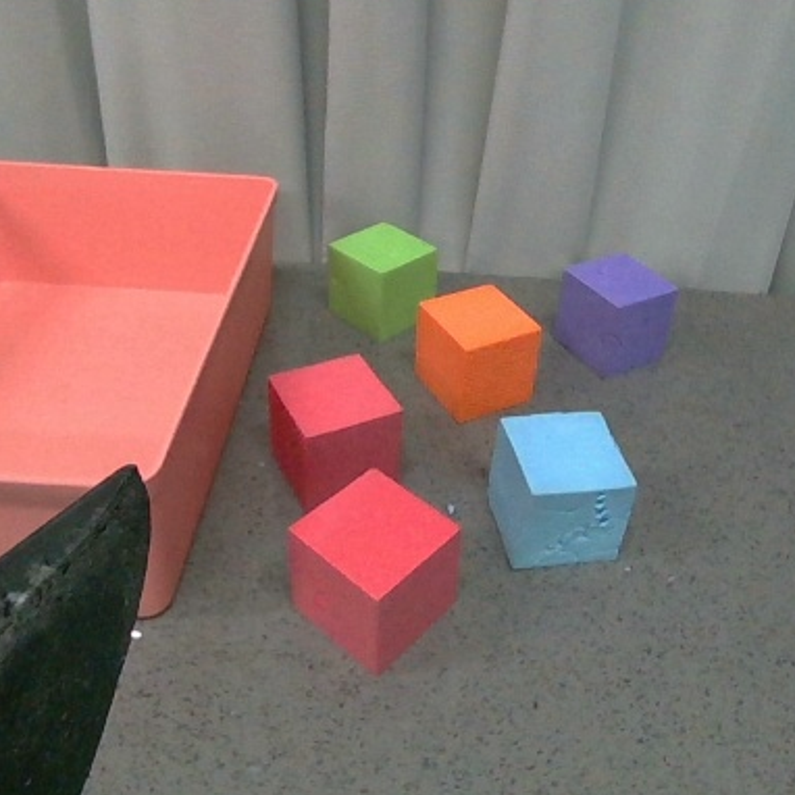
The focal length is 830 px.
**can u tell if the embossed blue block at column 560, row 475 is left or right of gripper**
right

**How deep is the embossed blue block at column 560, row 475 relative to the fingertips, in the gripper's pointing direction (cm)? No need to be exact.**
26

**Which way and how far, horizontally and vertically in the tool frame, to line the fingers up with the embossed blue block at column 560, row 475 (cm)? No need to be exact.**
right by 7, down by 21

